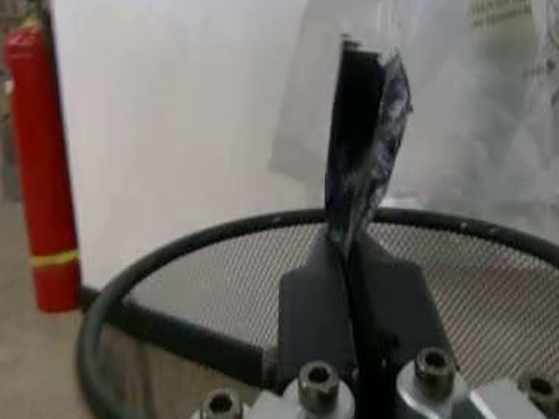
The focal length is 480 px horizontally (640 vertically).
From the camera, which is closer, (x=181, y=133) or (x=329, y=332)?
(x=329, y=332)

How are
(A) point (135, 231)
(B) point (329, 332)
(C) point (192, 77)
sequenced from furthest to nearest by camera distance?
(A) point (135, 231) > (C) point (192, 77) > (B) point (329, 332)

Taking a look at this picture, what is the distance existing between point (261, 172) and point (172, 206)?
188 millimetres

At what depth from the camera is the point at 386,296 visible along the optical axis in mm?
111

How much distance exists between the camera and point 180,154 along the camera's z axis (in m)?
0.74

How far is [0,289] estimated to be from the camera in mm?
1117

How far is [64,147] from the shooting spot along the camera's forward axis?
3.102 feet

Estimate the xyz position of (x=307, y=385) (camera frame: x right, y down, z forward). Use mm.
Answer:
(5, 24, 86)

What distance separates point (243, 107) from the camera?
2.131ft

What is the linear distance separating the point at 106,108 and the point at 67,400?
361mm

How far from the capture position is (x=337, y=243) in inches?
5.23

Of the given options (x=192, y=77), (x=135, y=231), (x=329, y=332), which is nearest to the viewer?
(x=329, y=332)

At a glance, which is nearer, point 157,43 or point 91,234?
point 157,43

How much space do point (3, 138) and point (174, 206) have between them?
1412mm

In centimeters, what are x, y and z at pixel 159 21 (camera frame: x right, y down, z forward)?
(-17.6, -20.6, 72.2)

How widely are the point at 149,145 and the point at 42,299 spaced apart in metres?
0.42

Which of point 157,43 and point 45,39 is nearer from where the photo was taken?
point 157,43

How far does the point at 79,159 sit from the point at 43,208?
0.13m

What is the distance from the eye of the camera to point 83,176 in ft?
2.95

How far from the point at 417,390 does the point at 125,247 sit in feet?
2.70

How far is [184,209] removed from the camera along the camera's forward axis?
0.75 meters

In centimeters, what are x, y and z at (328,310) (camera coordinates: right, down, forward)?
(1.1, 1.7, 10.9)

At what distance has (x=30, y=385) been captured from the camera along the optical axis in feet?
2.46
